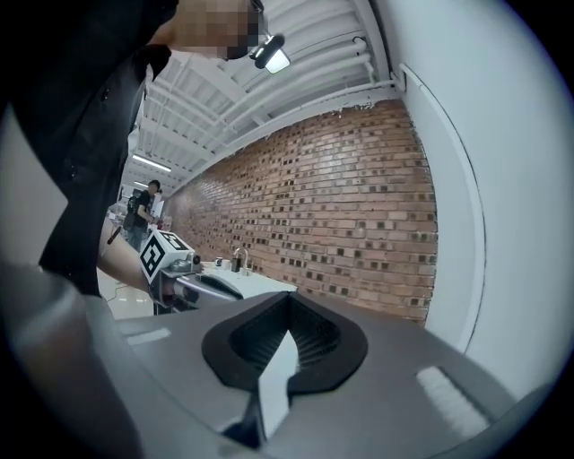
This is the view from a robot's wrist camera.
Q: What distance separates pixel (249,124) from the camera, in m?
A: Around 1.752 m.
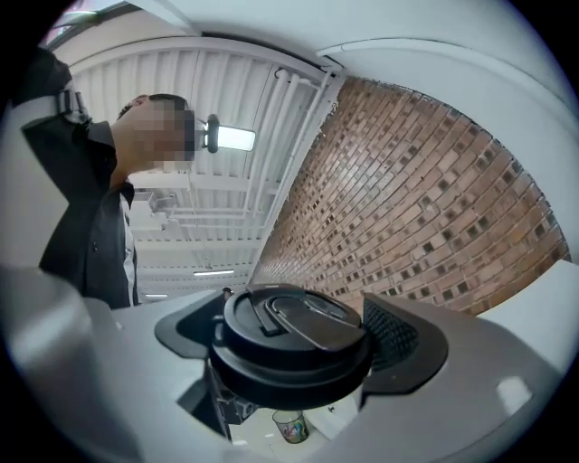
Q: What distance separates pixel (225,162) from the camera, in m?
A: Around 1.620 m.
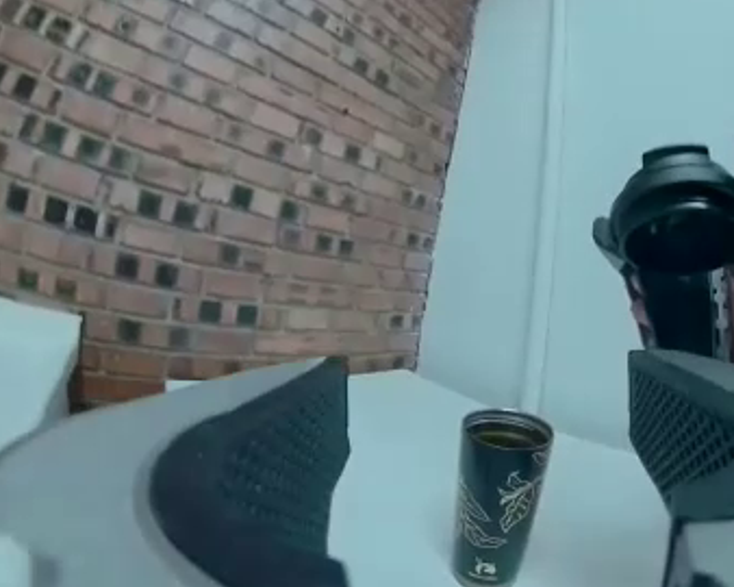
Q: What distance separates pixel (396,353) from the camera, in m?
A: Around 1.011 m.
